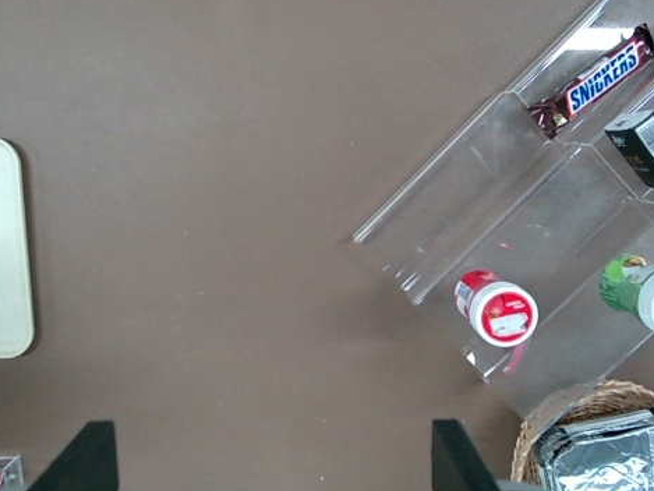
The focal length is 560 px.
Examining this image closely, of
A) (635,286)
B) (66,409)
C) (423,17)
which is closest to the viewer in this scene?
(635,286)

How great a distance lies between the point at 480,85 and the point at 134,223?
401 millimetres

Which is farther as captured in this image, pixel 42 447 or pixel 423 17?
pixel 42 447

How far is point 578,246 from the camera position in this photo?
1.985 ft

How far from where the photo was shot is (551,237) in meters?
0.605

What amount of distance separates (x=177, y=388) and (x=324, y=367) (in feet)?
0.559

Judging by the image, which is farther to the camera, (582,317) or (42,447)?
(42,447)

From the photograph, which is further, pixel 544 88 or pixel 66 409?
pixel 66 409

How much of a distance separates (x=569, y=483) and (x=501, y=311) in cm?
24.2

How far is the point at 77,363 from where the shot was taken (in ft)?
2.074

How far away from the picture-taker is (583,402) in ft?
1.883

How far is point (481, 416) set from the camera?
2.119 ft

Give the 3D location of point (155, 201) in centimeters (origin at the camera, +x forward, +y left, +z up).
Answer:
(60.2, 18.8, 4.8)

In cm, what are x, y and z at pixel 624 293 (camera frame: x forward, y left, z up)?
(45.0, -23.6, -3.8)

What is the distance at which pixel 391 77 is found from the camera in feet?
1.907

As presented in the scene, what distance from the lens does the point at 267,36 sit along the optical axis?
57.6 centimetres

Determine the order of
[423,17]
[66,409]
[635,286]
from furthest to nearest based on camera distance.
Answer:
[66,409]
[423,17]
[635,286]

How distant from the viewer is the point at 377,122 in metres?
0.589

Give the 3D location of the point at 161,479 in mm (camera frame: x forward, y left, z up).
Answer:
(653, 195, -274)

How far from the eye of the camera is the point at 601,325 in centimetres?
58.8

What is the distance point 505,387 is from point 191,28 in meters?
0.506

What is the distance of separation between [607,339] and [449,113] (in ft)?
0.938

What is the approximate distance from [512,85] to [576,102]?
3.03 inches
